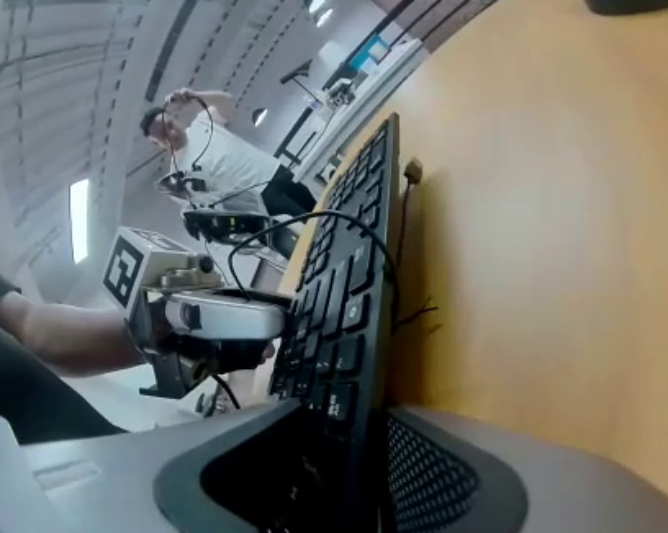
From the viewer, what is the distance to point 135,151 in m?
3.248

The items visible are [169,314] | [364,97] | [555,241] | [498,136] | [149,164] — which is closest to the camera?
[555,241]

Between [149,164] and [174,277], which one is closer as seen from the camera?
[174,277]

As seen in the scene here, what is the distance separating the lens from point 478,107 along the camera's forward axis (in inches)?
7.62

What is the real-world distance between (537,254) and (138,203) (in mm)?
5684

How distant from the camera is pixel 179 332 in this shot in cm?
19.6

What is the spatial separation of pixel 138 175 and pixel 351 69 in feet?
15.134

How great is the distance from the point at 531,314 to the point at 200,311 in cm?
22.0

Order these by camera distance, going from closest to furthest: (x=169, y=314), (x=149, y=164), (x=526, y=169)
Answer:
(x=526, y=169) < (x=169, y=314) < (x=149, y=164)

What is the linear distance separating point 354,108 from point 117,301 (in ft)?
3.569

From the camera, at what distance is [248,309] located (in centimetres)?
17.9

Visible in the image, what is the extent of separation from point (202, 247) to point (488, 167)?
522.5 cm

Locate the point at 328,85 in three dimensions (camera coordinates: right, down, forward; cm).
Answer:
(-4.2, -119.5, 142.4)

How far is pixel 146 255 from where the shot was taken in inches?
7.59

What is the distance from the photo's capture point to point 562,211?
92 mm

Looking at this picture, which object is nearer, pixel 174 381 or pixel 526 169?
pixel 526 169

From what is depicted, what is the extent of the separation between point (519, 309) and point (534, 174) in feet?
0.273

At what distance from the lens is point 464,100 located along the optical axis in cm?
22.3

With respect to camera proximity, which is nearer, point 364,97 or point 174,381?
point 174,381

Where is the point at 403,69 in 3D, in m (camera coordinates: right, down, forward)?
(0.272, -0.792, 0.816)

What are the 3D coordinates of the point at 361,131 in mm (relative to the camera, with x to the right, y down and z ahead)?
(125, -640, 1081)

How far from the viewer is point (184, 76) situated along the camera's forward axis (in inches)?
101.79

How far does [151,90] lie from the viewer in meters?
2.335
